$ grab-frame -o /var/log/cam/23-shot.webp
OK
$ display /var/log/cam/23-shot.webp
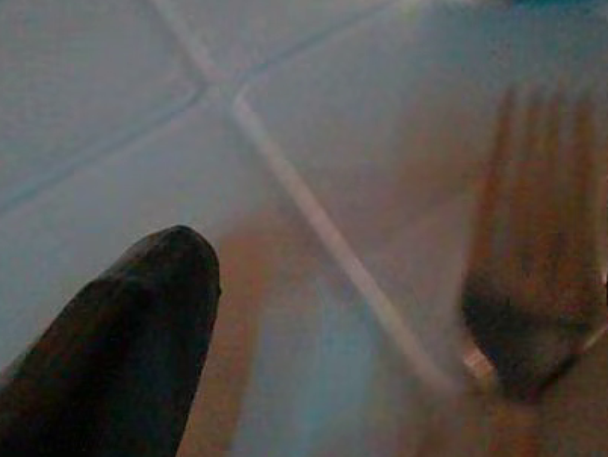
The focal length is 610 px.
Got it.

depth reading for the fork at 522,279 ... 11.5 cm
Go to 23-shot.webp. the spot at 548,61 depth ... 16.1 cm
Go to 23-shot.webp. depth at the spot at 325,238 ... 13.3 cm
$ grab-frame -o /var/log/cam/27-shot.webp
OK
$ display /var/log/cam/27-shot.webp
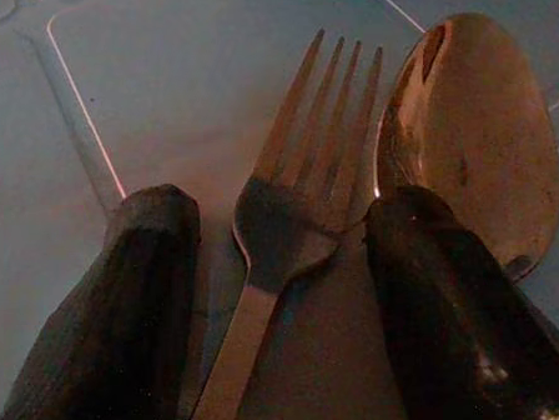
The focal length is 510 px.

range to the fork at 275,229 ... 10.4 cm
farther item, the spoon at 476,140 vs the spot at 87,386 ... the spoon at 476,140
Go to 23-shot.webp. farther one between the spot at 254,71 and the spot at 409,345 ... the spot at 254,71
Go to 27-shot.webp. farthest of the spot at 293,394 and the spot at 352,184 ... the spot at 352,184
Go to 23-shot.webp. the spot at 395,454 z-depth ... 10.1 cm
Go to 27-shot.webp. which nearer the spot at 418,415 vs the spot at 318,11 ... the spot at 418,415
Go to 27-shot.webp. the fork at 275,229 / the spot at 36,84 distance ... 7.4 cm
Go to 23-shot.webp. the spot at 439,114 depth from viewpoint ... 15.3 cm
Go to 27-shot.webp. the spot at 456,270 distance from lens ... 7.2 cm
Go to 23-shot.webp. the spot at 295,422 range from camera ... 10.7 cm
